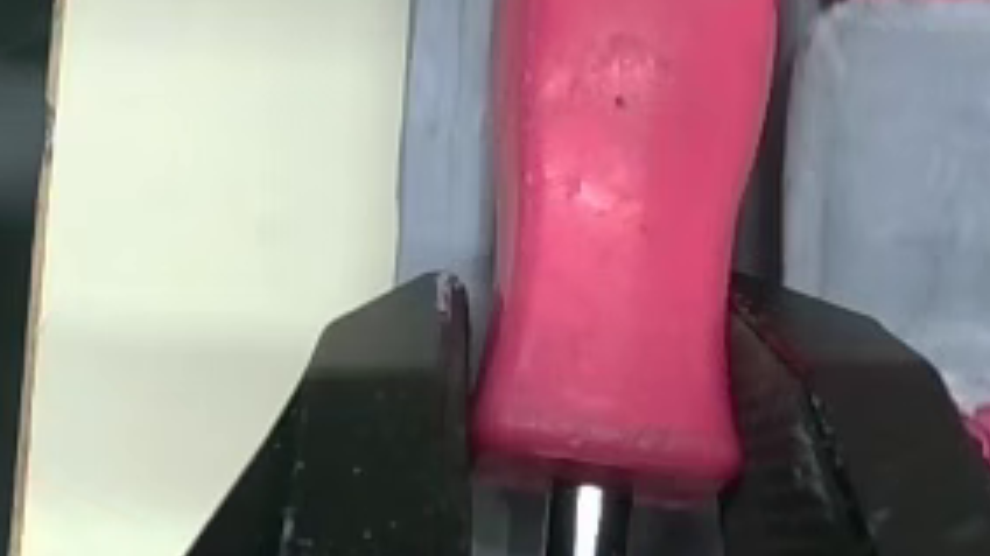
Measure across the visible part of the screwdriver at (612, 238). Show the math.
True span: about 1.6 cm
Opposite edges: (497, 232), (728, 245)
Span in pixels = sqrt((728 - 497)^2 + (245 - 232)^2) = 231 px
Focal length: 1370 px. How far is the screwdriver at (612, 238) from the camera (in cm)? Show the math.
Distance from the camera = focal length * true span / span in pixels = 1370 * 1.6 / 231 = 9.5 cm
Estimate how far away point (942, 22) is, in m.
0.11
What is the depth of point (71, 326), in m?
0.13
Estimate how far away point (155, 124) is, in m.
0.14
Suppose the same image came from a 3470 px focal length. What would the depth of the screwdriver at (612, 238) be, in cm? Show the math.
Distance from the camera = focal length * true span / span in pixels = 3470 * 1.6 / 231 = 24.0 cm
